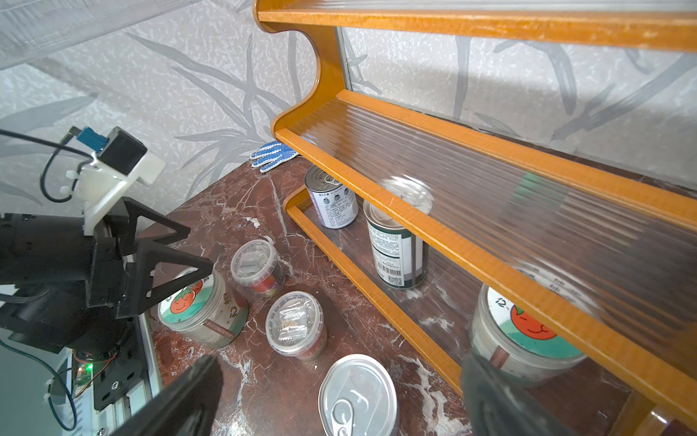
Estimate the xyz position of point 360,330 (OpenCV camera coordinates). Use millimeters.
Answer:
(15, 142, 342)

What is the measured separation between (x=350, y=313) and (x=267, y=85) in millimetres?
622

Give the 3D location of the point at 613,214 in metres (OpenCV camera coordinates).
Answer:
(0.207, -0.002, 0.206)

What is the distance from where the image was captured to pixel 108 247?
22.1cm

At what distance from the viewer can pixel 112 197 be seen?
228mm

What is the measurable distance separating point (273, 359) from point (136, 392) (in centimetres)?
20.5

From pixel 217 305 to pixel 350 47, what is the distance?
730 millimetres

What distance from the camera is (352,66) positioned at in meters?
0.789

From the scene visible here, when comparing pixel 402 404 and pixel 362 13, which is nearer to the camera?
pixel 362 13

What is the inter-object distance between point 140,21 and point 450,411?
0.795 m

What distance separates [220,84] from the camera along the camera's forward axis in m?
0.630

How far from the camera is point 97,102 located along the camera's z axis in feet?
1.648

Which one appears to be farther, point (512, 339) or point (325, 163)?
point (325, 163)

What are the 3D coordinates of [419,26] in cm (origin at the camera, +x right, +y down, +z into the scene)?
(4.5, -11.4, 16.6)

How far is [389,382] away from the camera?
246mm

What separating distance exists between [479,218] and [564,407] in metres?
0.199

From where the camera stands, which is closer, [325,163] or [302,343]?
[302,343]

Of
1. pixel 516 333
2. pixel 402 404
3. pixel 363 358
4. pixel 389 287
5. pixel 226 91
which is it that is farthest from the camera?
pixel 226 91

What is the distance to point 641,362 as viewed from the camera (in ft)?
0.469

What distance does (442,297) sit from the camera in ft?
1.130

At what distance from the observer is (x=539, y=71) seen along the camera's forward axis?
46.0 centimetres

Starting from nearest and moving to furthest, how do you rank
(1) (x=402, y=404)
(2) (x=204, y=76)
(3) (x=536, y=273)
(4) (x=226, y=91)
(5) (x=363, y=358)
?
(3) (x=536, y=273) < (5) (x=363, y=358) < (1) (x=402, y=404) < (2) (x=204, y=76) < (4) (x=226, y=91)

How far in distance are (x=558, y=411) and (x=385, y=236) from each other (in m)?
0.230
